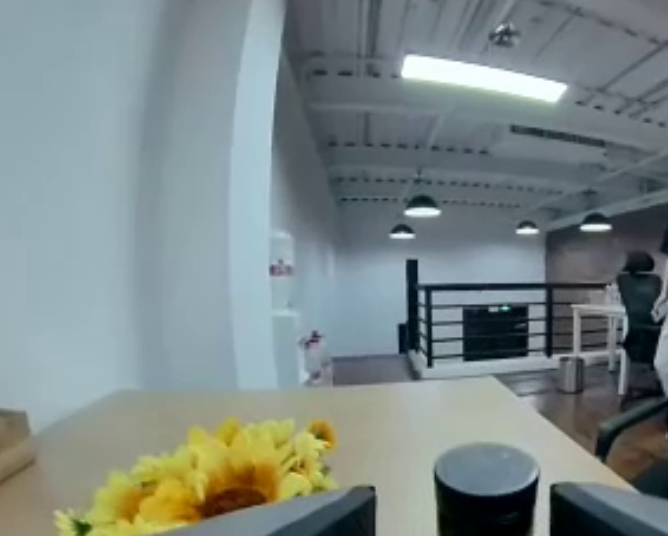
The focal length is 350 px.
1. Give the depth of point (230, 121) relative to the camera. In feet, please. Round it.
Roughly 4 ft.
2. Next: depth of point (570, 105) minus depth of point (227, 251). In feet, please. Round it.
Point (570, 105) sits 6 ft further back.
3. the depth at point (447, 41)? In feet, please. Round it.
It's roughly 8 ft from the lens.
4. Point (636, 29) from point (570, 105), distance? In feet, please. Round it.
About 5 ft apart.
5. Estimate how far from the lens point (636, 29) is. In feet, please. Round it.
Depth: 6 ft.
6. Which object, point (435, 69) or point (596, 242), has more distance to the camera?
Point (596, 242) is farther.
7. In three-dimensional space, how far apart are point (230, 121) and point (447, 41)? In feet, please. Round it.
7 ft
